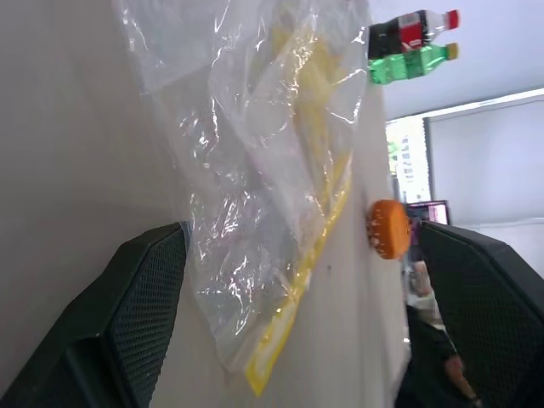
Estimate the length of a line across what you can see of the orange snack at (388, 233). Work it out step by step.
Physical span ≈ 7.6 cm
Opposite edges: (388, 200), (388, 258)
Span in the image = 258 − 200 = 58 px
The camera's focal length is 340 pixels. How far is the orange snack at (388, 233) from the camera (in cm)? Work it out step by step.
Distance = focal length × physical span / span in the image = 340 × 7.6 / 58 = 44.6 cm
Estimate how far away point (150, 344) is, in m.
0.070
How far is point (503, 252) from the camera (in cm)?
7.0
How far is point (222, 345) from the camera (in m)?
0.110
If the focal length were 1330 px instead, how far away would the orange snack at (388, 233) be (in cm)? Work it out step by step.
Distance = focal length × physical span / span in the image = 1330 × 7.6 / 58 = 174.3 cm
